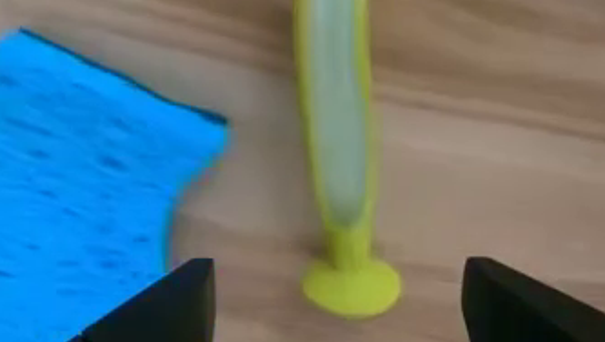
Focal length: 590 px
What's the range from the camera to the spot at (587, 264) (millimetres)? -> Approximately 192 millimetres.
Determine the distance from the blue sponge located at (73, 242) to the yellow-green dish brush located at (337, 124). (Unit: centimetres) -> Roughly 8.3 centimetres in a straight line.
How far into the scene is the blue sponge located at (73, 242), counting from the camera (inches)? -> 6.7 inches.
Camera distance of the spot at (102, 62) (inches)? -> Somewhere near 6.3 inches.
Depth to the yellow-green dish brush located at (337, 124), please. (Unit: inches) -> The camera is 6.3 inches from the yellow-green dish brush located at (337, 124).
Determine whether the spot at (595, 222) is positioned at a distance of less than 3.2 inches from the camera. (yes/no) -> No.
